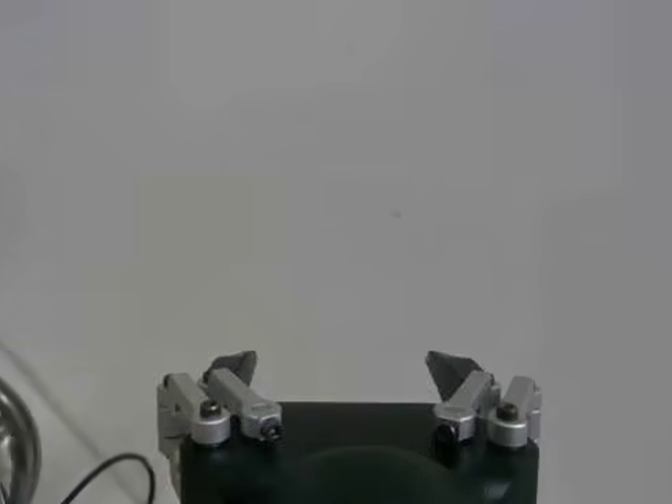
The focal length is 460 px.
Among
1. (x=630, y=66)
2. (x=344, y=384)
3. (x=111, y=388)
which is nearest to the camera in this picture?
(x=630, y=66)

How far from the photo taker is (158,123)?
544 millimetres

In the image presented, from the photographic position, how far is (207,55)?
1.655 feet

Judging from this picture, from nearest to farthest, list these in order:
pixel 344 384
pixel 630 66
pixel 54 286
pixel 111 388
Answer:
pixel 630 66
pixel 344 384
pixel 111 388
pixel 54 286

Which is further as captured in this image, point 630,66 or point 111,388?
point 111,388

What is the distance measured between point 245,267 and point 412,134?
215 mm

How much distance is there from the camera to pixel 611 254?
1.026 ft

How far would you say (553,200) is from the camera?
334mm

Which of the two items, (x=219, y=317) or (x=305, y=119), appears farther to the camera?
(x=219, y=317)

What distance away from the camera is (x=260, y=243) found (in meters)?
0.46

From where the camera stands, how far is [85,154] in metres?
0.62

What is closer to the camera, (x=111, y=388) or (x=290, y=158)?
(x=290, y=158)

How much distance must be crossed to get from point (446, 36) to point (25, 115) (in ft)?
2.20

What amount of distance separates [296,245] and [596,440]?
28.3cm

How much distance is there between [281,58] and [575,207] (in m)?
0.30

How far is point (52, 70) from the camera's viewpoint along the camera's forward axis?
0.67m

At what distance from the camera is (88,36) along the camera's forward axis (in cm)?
62.3

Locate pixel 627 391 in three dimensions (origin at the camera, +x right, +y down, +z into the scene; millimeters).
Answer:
(190, 91, 299)

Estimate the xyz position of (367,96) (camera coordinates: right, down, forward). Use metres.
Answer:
(0.027, -0.137, 0.404)

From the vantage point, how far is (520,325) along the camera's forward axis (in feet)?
1.09

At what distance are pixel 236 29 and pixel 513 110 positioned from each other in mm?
307

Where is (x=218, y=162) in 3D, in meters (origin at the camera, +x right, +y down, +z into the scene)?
(-0.129, -0.098, 0.493)

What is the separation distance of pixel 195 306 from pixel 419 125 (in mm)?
311
